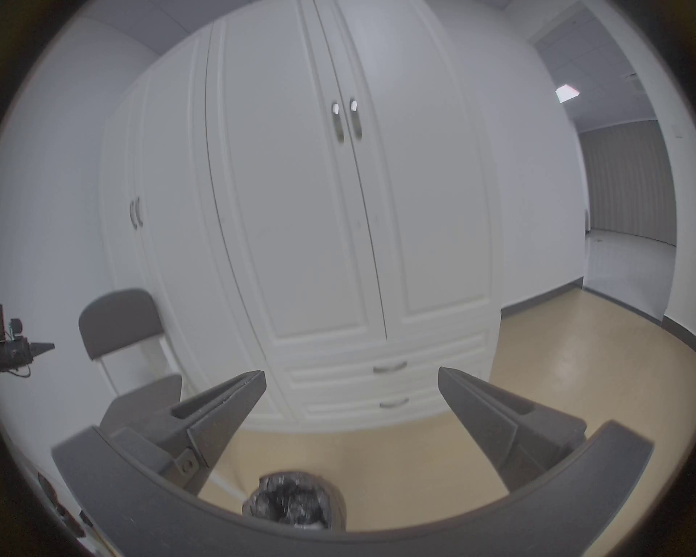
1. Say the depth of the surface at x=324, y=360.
around 55.8cm
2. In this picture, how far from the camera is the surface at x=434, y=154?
around 39.9cm
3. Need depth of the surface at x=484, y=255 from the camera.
around 46.5cm
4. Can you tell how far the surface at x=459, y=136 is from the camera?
around 37.9cm
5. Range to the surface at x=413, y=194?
around 43.1cm
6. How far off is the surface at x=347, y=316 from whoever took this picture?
around 52.0cm
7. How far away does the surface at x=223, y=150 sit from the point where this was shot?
around 39.7cm
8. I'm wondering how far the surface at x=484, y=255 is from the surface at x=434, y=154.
around 30.8cm
